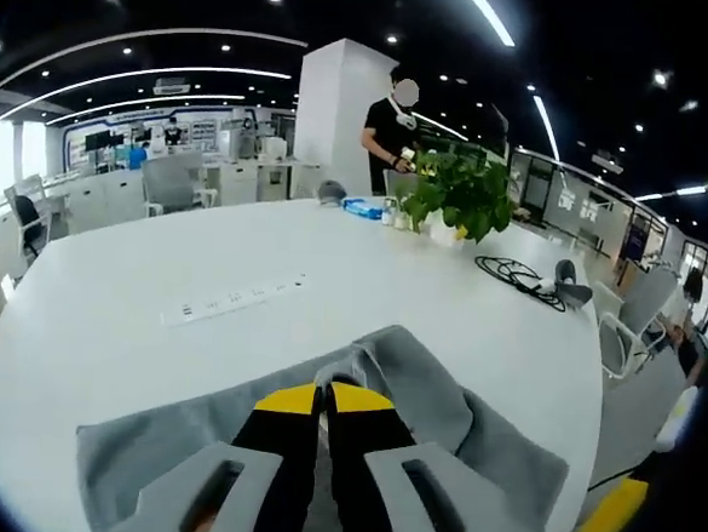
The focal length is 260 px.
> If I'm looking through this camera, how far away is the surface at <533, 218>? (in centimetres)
approx. 477.0 cm
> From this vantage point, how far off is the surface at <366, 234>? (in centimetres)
approx. 76.0 cm
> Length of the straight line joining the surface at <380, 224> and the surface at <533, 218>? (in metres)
approx. 5.707 m
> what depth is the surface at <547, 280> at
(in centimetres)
approx. 58.4 cm
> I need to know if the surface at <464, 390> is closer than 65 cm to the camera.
yes
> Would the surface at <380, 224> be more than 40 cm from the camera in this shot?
yes
